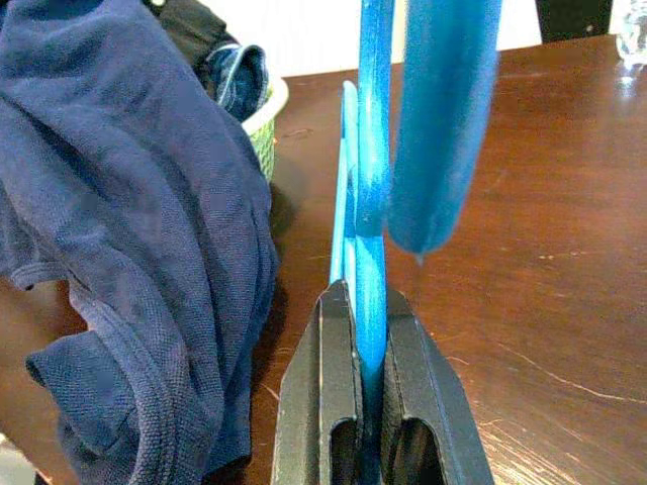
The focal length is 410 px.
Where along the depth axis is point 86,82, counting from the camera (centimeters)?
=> 20.8 centimeters
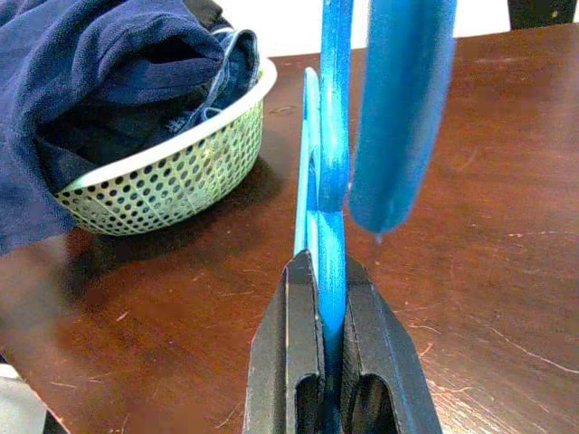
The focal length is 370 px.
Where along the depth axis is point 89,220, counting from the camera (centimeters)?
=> 25.9 centimeters
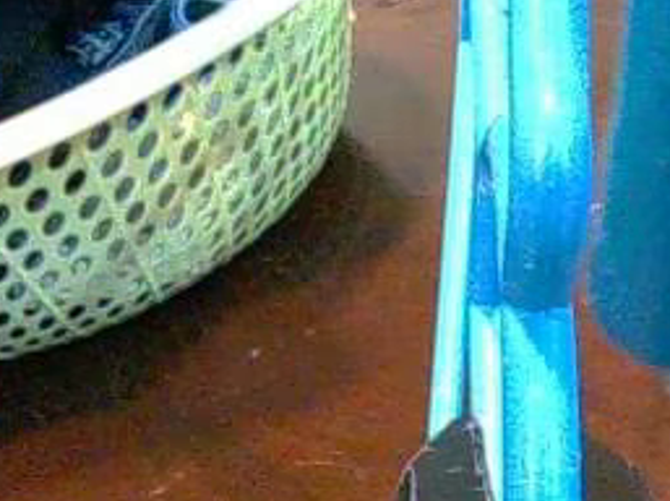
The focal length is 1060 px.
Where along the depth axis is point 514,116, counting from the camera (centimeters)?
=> 8.1 centimeters
